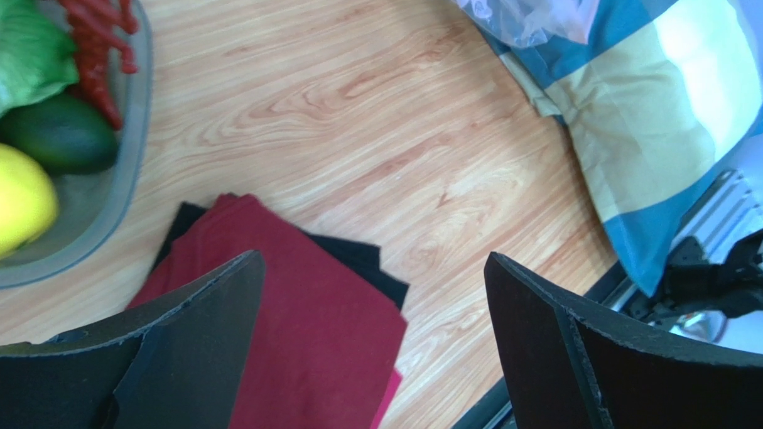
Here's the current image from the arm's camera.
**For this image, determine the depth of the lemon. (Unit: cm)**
25.9 cm

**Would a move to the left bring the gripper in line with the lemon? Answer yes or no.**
yes

